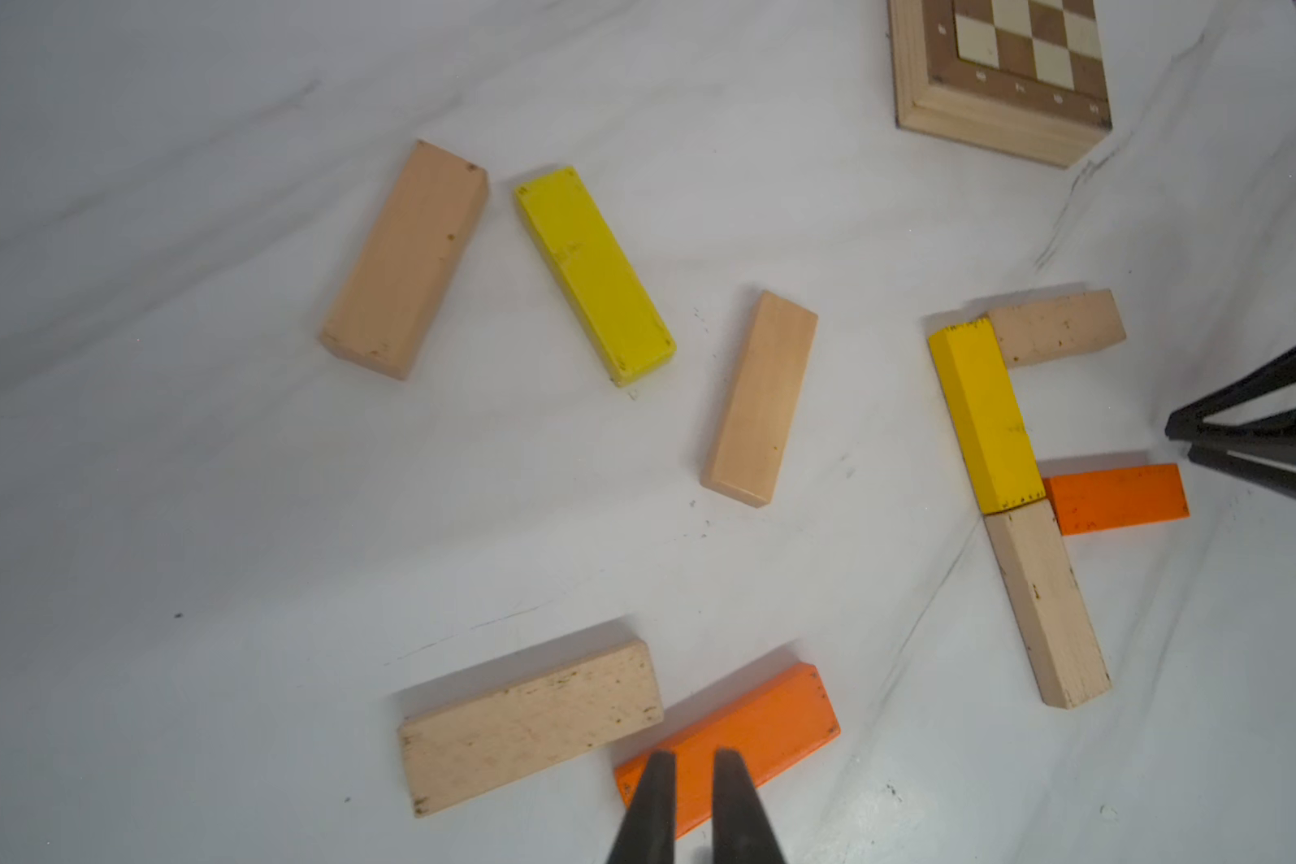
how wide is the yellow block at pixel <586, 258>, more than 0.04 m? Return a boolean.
False
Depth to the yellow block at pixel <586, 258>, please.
About 0.231 m
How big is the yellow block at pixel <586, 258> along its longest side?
About 0.090 m
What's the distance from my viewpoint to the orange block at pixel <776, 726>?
About 0.217 m
